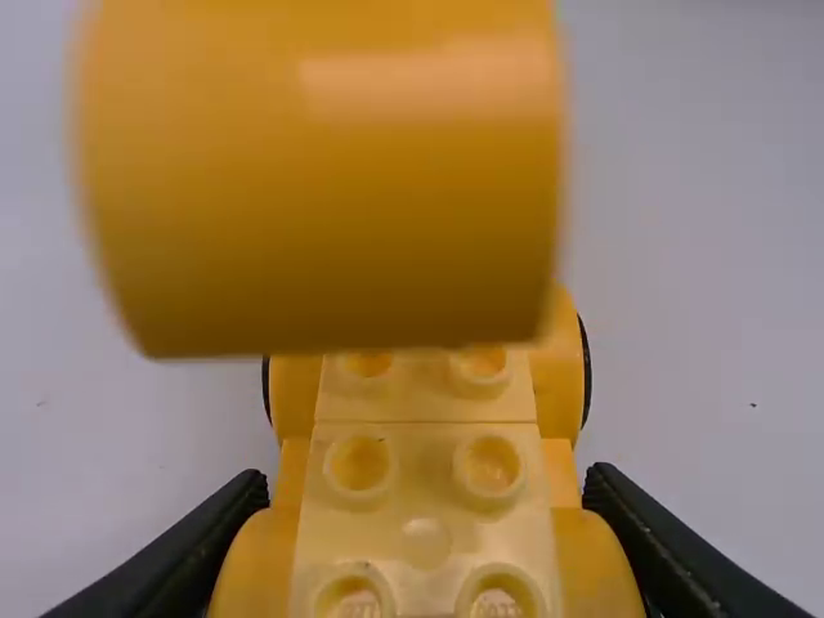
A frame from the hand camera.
Prompt: Tell me the horizontal and vertical moves to align the end effector with the yellow block at (310,174).
Response: left by 1 cm; up by 7 cm

Prompt: At what distance from the camera does the yellow block at (310,174) appear?
Response: approx. 3 cm

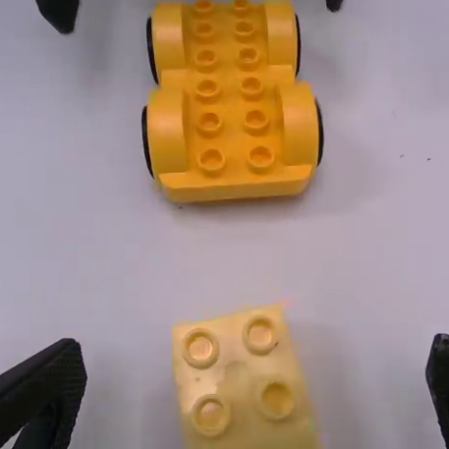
Prompt: At what distance from the camera does the separate yellow block at (241,382) appear?
Response: approx. 9 cm

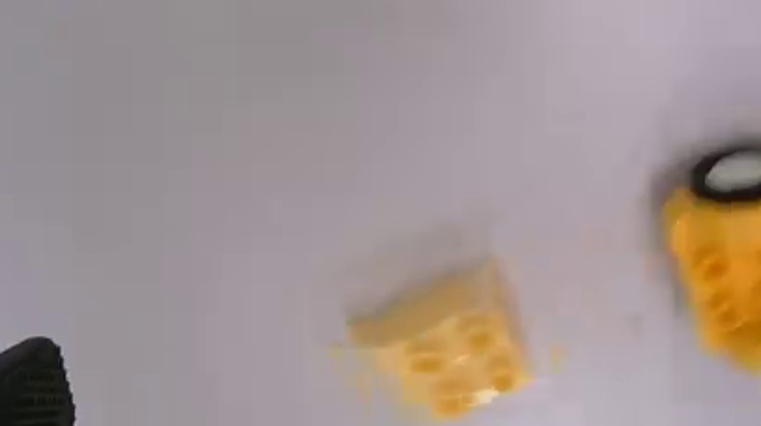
Prompt: At what distance from the camera does the dark wheel at (741,174) appear?
Response: approx. 20 cm

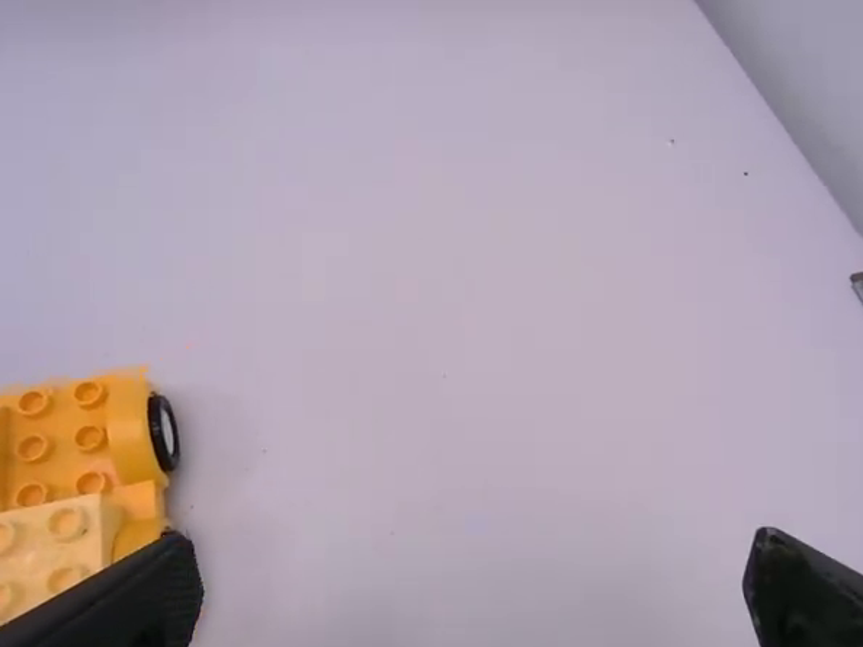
Prompt: At what distance from the camera does the separate yellow block at (55,544) appear?
Response: approx. 15 cm

